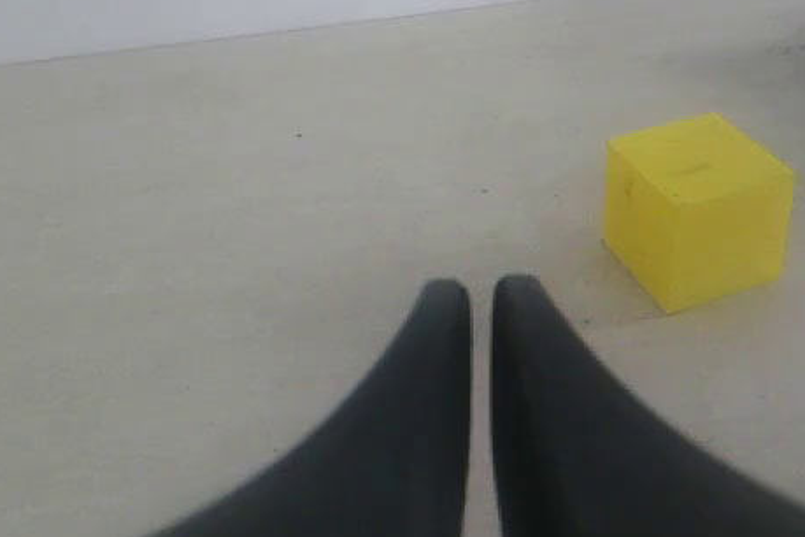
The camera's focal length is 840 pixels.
How far is the cube at x=698, y=209 beyond where the jaws currently end, along the gripper axis in cm? Number only.
22.4

Tell me whether the cube at x=698, y=209 is left or right of the end effector.
right

